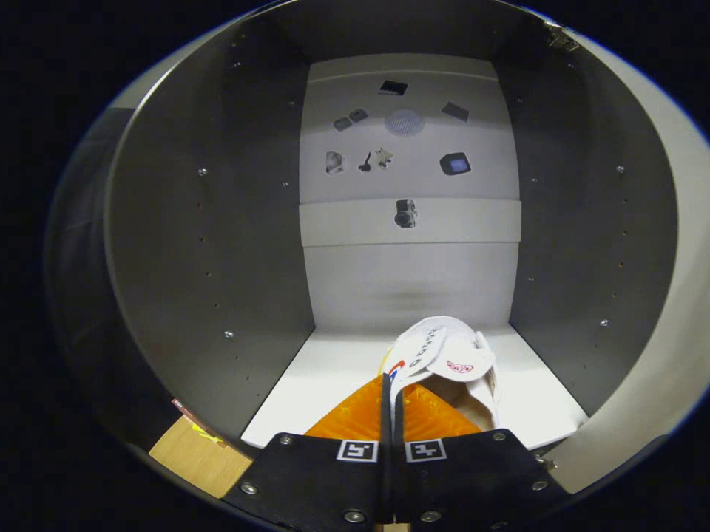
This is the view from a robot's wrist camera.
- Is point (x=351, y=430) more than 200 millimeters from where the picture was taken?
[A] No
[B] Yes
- A
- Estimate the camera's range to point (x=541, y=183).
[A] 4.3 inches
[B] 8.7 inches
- B
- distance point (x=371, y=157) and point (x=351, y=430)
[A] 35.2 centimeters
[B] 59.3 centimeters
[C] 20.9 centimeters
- A
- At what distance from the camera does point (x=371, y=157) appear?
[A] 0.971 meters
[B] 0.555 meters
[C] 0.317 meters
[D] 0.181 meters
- C
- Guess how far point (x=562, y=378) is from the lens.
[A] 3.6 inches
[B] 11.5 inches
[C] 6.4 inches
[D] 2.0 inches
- C
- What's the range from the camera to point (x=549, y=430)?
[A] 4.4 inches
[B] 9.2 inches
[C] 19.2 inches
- A
